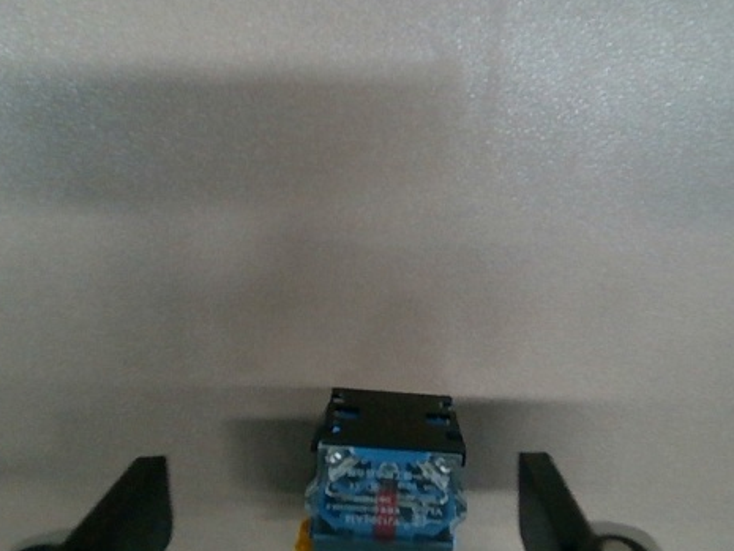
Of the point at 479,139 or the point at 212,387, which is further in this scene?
the point at 212,387

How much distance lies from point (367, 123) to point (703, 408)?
118mm

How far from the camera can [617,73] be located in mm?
141

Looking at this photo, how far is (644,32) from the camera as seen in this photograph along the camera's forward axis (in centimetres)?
13.8

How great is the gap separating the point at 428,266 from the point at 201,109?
68 mm

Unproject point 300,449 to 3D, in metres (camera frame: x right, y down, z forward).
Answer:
(-0.018, 0.048, 0.172)

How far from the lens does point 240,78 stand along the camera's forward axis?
14.5cm

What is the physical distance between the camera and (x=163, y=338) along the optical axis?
164mm

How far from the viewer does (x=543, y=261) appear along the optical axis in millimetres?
154

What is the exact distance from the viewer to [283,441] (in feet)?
0.563

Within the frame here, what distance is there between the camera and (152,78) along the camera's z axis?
0.146 meters

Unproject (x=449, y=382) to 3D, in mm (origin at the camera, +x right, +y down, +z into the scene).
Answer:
(22, 29, 165)

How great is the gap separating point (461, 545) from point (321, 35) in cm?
14.5

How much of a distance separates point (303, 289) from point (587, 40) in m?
0.092

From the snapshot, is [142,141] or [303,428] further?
[303,428]

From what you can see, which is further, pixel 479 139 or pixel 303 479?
pixel 303 479

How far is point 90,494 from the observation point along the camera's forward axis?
0.179 m

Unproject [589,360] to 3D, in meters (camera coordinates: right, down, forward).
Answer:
(0.059, 0.023, 0.162)

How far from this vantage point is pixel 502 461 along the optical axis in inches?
6.73

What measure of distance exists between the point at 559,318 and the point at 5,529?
0.555ft

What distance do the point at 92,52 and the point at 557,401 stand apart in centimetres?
14.8
